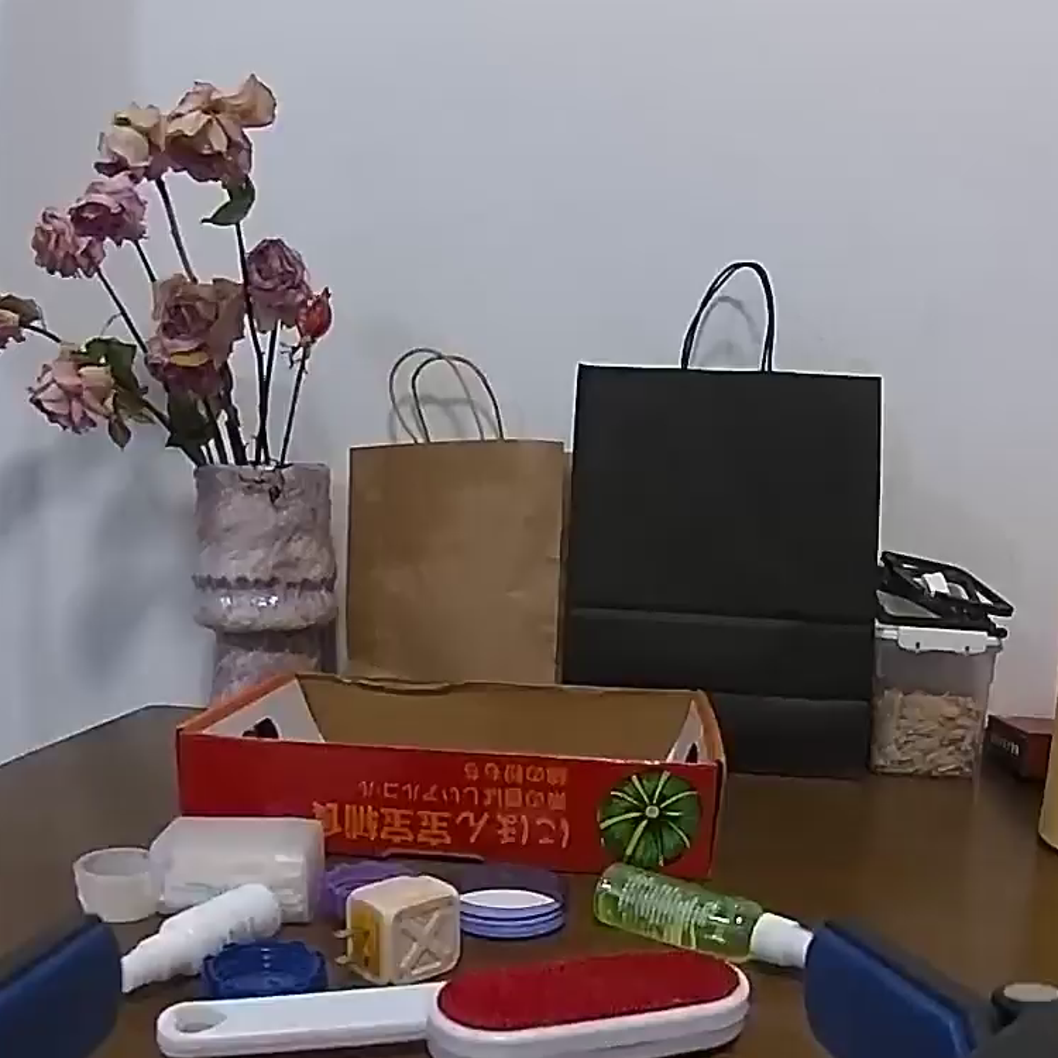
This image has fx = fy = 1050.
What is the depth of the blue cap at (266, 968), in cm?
44.6
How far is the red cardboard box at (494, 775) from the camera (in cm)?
62.0
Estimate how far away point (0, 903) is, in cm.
52.0
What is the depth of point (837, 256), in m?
0.852
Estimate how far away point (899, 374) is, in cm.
85.8
